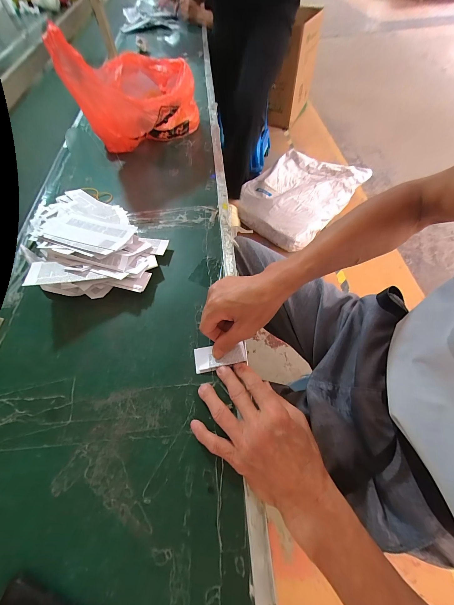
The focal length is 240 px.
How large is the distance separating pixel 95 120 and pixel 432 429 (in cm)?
76.0

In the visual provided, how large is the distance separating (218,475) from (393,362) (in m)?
0.27

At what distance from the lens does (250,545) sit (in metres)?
0.24

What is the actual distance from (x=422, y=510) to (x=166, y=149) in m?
0.82

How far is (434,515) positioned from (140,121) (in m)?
0.79

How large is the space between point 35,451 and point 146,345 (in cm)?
17.4

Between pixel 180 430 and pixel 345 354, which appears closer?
pixel 180 430

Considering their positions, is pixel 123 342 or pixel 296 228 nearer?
pixel 123 342

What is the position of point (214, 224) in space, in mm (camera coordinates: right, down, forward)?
(-25, -152, 473)

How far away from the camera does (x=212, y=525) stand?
0.825ft

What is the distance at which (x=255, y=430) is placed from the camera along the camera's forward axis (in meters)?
0.25

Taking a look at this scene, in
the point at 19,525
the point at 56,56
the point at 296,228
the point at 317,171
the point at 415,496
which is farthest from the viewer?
the point at 317,171

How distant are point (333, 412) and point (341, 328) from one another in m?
0.15

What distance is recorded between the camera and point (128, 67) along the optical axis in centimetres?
59.4

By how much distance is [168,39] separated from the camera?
1.04 m

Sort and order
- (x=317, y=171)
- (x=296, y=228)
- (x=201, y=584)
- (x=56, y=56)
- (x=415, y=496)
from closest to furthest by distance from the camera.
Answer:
(x=201, y=584) < (x=415, y=496) < (x=56, y=56) < (x=296, y=228) < (x=317, y=171)

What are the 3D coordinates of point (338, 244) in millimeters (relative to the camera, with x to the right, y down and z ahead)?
(144, -75, 312)

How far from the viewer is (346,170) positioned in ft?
4.93

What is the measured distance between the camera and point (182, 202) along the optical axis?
503 mm

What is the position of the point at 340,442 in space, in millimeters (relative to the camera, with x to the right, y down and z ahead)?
(158, 196, 339)

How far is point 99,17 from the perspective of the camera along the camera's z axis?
84.3 cm

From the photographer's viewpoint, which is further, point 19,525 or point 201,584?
point 19,525

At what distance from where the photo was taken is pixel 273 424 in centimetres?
24.7
